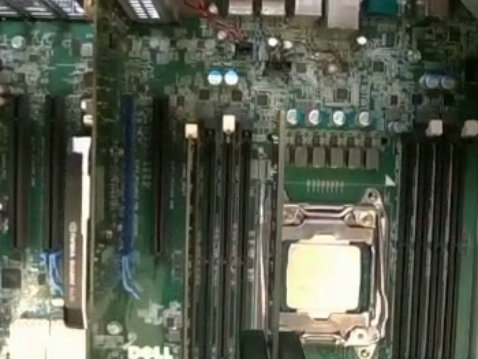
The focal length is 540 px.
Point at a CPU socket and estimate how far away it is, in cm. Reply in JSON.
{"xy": [333, 245], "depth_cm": 31.0}
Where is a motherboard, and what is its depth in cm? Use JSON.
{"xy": [152, 193], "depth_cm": 31.3}
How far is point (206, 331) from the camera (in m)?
0.312
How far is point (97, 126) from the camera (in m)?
0.243
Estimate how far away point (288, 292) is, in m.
0.311
